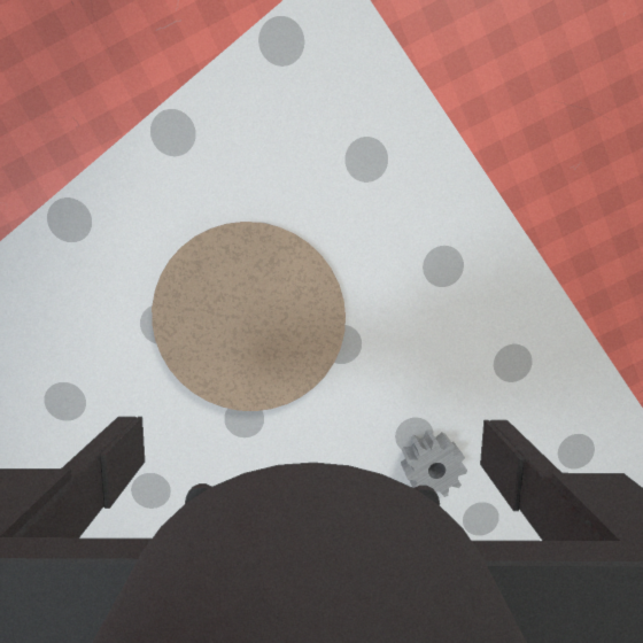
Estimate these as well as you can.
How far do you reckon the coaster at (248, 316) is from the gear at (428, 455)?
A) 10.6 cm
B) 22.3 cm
A

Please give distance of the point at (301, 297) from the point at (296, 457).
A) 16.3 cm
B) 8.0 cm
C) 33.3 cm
B

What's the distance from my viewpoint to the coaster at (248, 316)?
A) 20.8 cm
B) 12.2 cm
A

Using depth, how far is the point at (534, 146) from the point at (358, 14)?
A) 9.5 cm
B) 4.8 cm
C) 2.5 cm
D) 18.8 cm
A

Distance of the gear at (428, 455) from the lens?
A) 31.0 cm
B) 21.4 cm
B

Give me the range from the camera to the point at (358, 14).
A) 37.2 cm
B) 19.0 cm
B

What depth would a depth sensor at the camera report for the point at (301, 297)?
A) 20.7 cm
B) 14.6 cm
A

